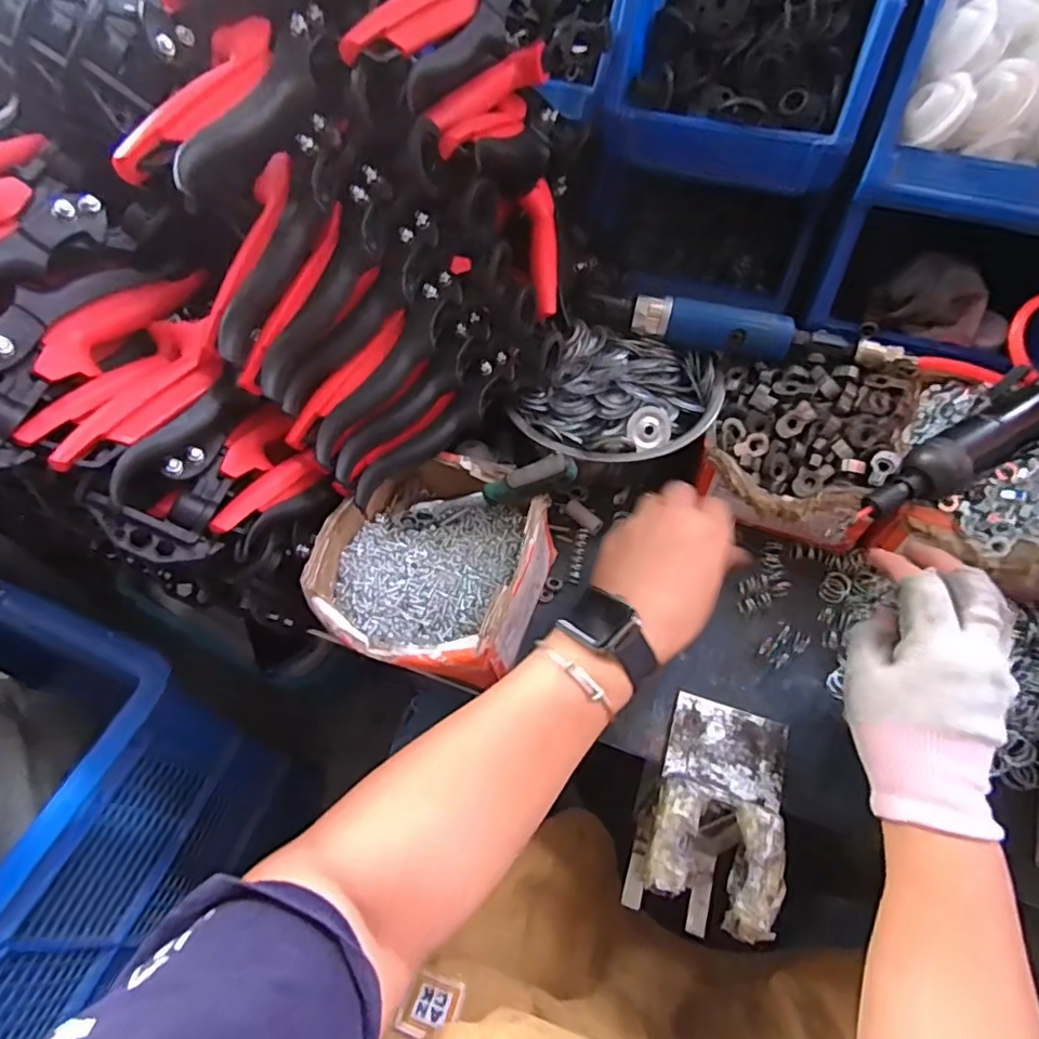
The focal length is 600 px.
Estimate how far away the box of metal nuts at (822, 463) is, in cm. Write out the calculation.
Endpoints: (837, 359), (782, 538)
Physical span ≈ 15.1 cm
Span in pixels = √((837 − 782)² + (538 − 359)²) = 187 px
Depth = focal length × physical span / span in pixels = 600 × 15.1 / 187 = 48.4 cm
